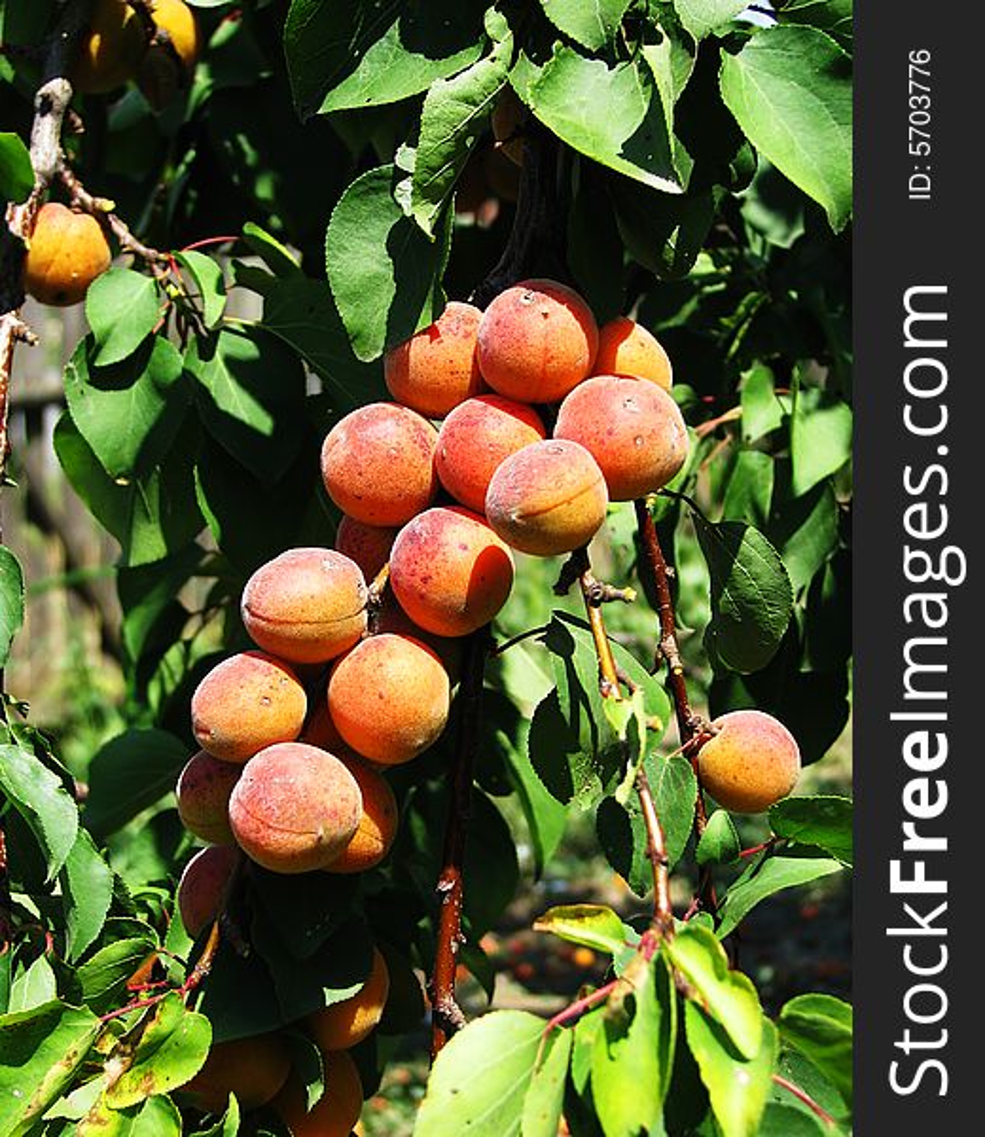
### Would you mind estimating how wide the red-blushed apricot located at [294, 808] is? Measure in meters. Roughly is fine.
~0.04m

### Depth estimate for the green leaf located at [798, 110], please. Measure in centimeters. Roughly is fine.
~83cm

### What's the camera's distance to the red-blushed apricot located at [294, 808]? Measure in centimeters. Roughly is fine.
~75cm

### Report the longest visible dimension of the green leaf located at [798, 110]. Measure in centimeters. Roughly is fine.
~8cm

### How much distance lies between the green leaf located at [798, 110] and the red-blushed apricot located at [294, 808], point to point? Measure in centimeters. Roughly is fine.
~31cm

